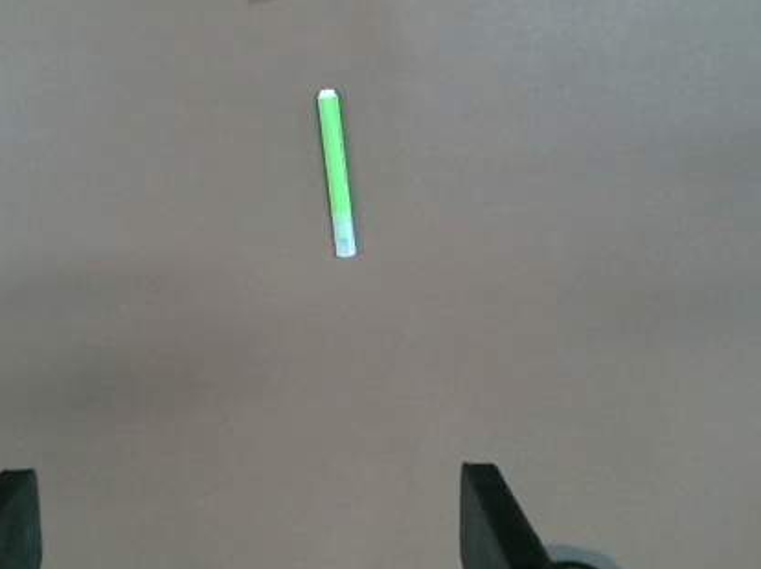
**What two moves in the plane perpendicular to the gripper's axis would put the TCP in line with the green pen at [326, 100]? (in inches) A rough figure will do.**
1 inch to the right, 4 inches up.

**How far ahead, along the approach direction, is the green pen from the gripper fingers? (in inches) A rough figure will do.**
16 inches.

